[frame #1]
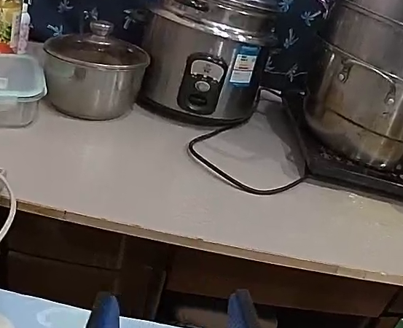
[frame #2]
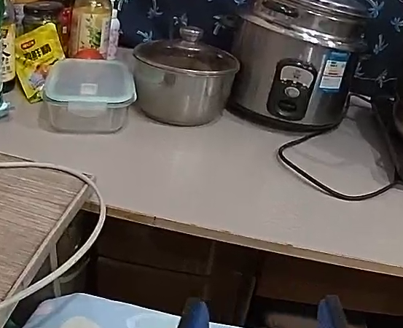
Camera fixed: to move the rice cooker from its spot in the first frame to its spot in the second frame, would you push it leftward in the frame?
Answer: no
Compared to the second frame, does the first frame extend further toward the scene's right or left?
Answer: right
